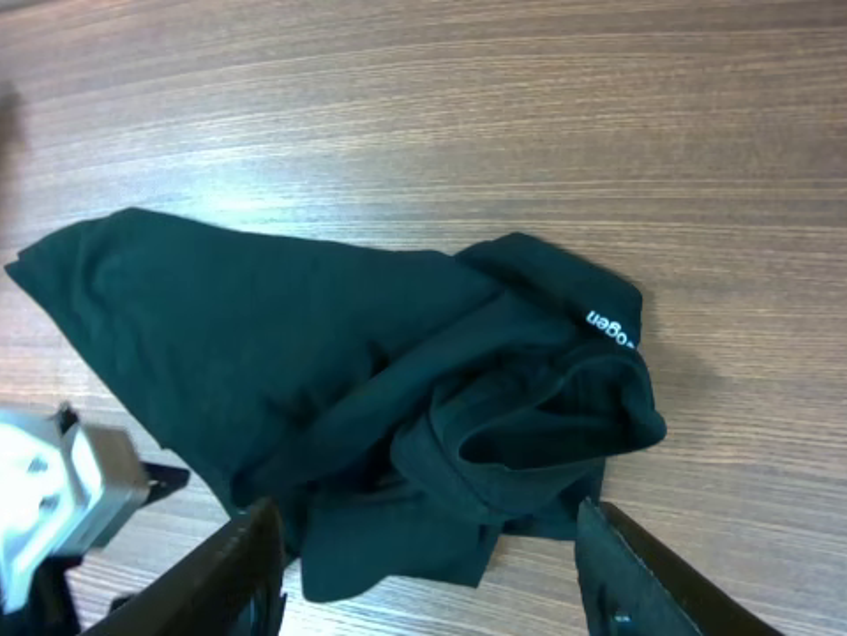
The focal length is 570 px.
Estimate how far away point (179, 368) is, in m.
0.452
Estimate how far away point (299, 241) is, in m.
0.434
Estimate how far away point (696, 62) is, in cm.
35.6
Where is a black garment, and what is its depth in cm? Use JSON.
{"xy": [406, 389], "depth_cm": 34.7}
